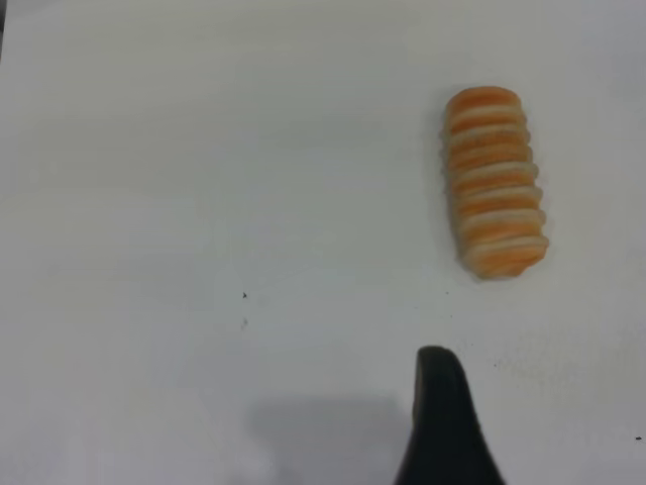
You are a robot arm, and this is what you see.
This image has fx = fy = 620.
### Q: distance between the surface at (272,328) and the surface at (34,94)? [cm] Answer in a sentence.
The actual distance between the surface at (272,328) and the surface at (34,94) is close to 29.0 centimeters.

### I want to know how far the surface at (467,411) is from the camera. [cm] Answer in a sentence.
Measured from the camera, the surface at (467,411) is 9.9 centimeters away.

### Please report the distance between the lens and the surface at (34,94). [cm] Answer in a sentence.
In this image, the depth of the surface at (34,94) is roughly 53.2 centimeters.

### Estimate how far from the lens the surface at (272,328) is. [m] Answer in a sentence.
The camera sees the surface at (272,328) at a depth of 0.467 meters.

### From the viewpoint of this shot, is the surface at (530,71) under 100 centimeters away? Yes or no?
yes

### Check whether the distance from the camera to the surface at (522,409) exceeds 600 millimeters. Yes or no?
no

